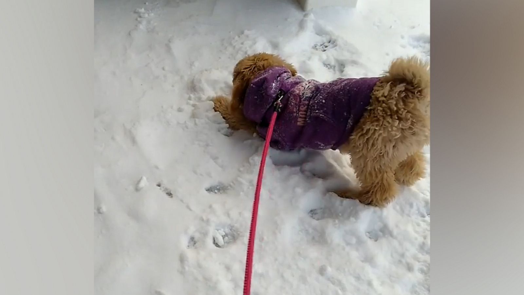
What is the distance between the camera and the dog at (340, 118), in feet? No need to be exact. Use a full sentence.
The dog at (340, 118) lies at roughly 4 feet from the camera.
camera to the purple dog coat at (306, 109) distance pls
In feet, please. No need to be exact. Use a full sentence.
The estimated depth of the purple dog coat at (306, 109) from the camera is 4 feet.
